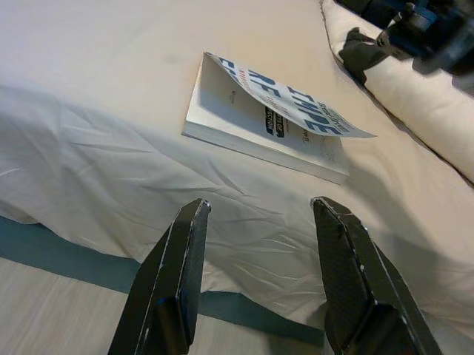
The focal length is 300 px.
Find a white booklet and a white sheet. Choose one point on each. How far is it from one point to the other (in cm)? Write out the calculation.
White booklet: pixel (252, 115), depth ≈ 33.3 cm
White sheet: pixel (99, 166), depth ≈ 29.5 cm
Offset in the image plane ≈ 16.2 cm
Depth offset = 33.3 - 29.5 = 3.8 cm
Distance = √(offset in the image plane² + depth offset²) = √(16.2² + 3.8²) = 16.6 cm
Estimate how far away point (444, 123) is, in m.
0.48
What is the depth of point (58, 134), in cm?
28.3
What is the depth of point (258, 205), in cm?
30.8
